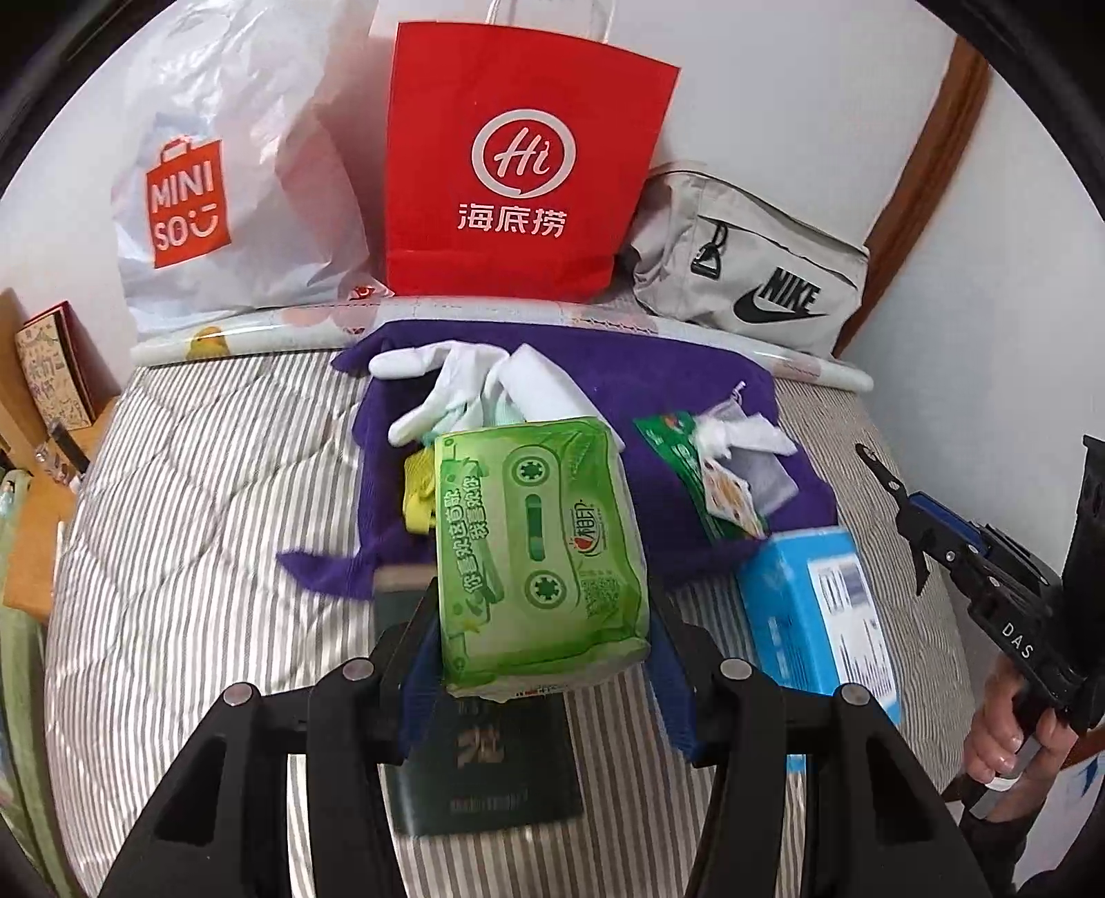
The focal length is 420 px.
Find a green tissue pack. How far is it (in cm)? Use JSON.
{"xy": [543, 597], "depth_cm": 10.0}
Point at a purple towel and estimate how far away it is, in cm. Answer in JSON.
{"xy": [630, 375], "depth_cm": 35.9}
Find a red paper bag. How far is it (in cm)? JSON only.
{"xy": [519, 135], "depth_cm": 25.7}
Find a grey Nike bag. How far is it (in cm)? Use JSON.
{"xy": [711, 253], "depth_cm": 36.8}
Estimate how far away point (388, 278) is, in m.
0.360
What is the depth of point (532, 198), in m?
0.311
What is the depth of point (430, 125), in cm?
23.6
